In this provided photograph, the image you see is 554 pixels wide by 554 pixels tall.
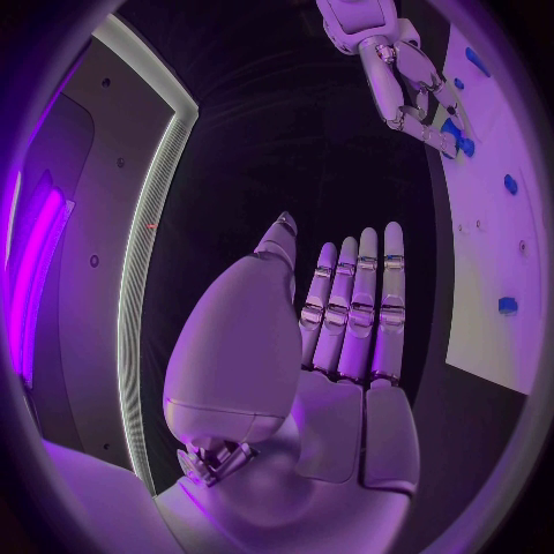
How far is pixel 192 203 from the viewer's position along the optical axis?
886 millimetres

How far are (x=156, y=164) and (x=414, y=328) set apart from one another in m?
1.74

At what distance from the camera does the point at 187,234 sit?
33.63 inches

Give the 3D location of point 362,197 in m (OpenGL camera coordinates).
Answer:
(0.344, 0.261, -0.565)

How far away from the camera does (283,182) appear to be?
691 millimetres

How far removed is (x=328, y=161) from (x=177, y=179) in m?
1.12

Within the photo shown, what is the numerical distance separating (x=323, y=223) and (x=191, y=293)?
0.72 metres

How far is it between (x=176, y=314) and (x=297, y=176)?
0.89m

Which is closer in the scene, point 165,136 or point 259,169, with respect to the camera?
point 259,169

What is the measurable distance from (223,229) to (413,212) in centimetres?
88.1

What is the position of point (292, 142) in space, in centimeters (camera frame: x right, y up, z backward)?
(7.1, 56.8, -71.6)

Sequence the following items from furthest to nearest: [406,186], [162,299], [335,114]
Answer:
1. [162,299]
2. [335,114]
3. [406,186]

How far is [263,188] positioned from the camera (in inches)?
28.36

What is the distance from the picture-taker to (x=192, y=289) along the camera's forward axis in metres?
0.78

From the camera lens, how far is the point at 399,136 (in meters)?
0.54

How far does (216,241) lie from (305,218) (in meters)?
0.45

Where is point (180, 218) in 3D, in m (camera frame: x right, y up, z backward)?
(-0.655, 0.312, -0.905)

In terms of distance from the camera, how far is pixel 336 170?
619 mm

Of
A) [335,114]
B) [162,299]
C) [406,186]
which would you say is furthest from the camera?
[162,299]

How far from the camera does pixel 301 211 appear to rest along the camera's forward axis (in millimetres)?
640

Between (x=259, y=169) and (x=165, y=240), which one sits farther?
(x=165, y=240)

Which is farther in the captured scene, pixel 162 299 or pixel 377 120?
pixel 162 299

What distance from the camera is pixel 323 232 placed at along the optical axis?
0.60 meters
